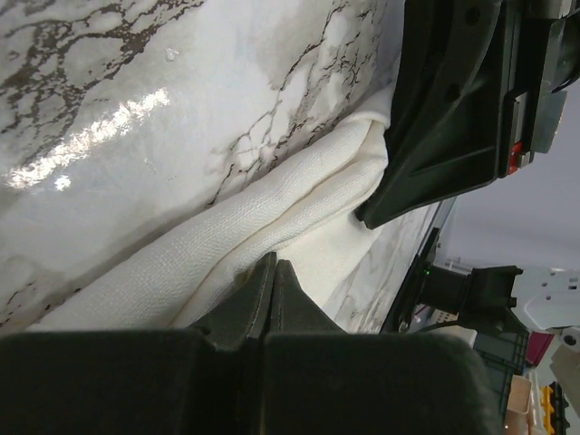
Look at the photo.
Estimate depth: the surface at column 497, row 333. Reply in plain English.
46.5 cm or so.
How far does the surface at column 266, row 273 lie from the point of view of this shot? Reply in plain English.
Close to 12.1 cm.
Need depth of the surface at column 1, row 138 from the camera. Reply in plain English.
Somewhere near 6.6 cm.
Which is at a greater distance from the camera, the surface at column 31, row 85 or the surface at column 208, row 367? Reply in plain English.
The surface at column 31, row 85 is further away.
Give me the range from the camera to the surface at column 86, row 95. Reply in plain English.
Close to 7.7 cm.
